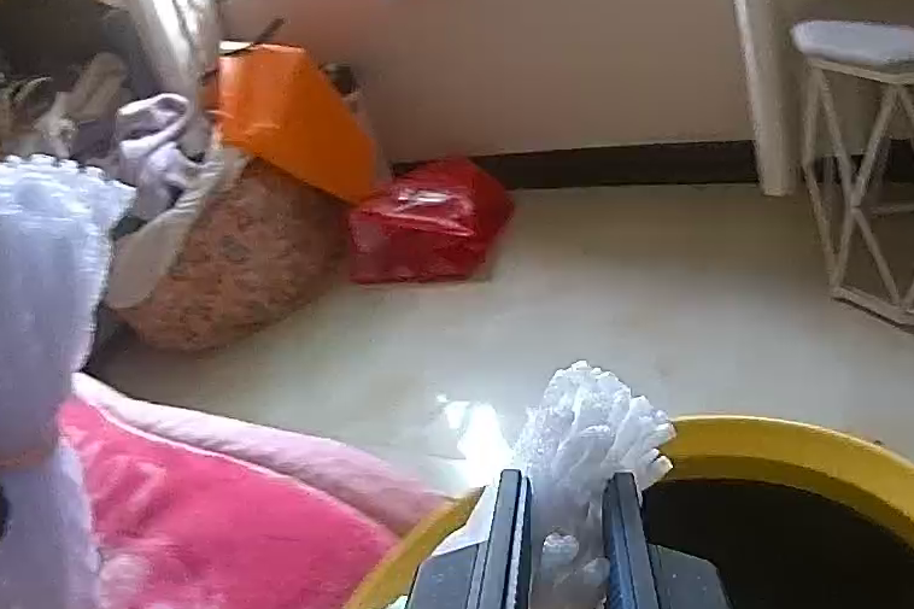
Query: Would the horizontal pixel coordinate of the centre be larger than that of the orange bag near (x=280, y=107)?
Result: Yes
Query: Suppose the arm on whichever side of the frame is closer handles the orange bag near (x=280, y=107). Is that the left-side arm?
Result: Yes
